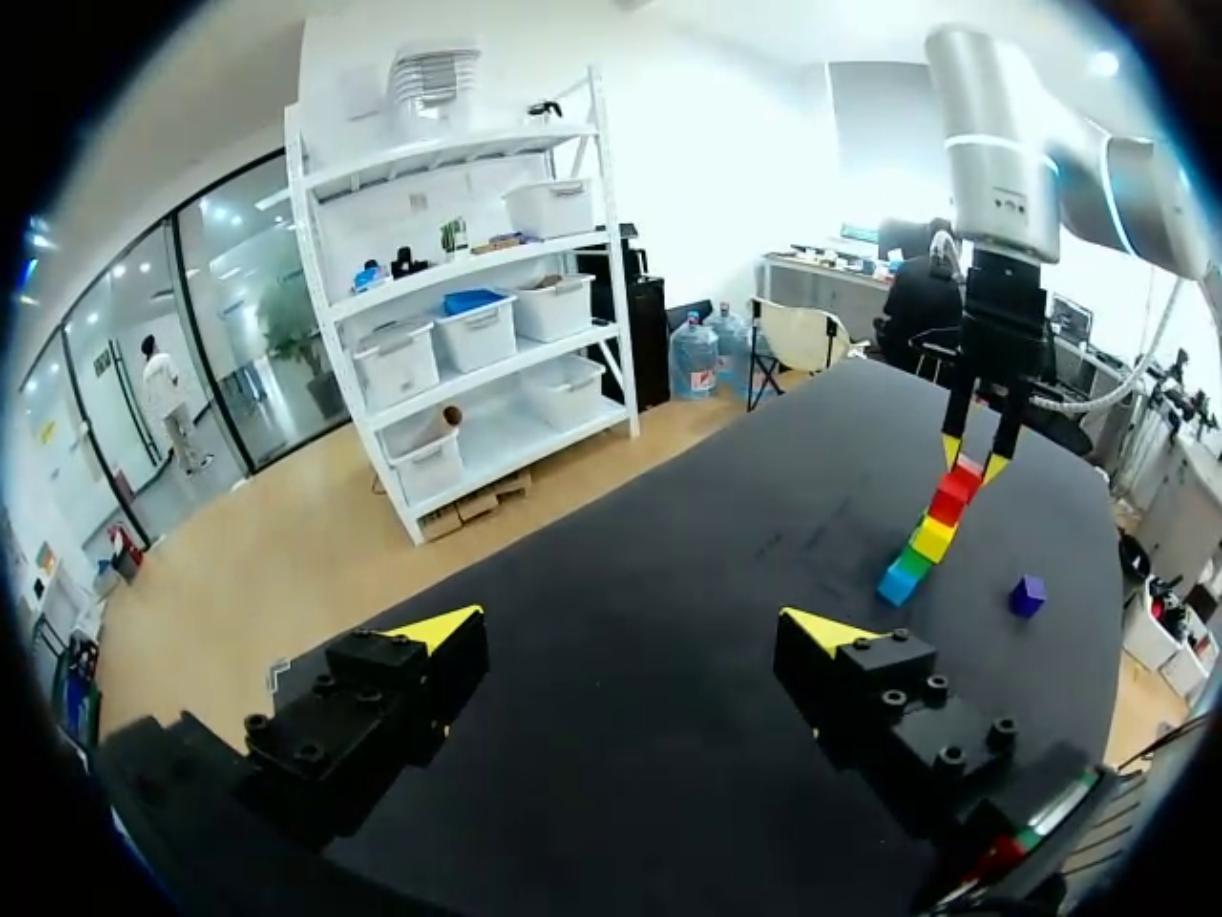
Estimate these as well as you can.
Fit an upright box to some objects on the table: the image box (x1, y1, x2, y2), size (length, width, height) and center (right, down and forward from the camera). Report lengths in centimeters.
- blue cube: [876, 560, 920, 608], [3.5, 1.7, 3.0], [26.2, 12.0, 28.8] cm

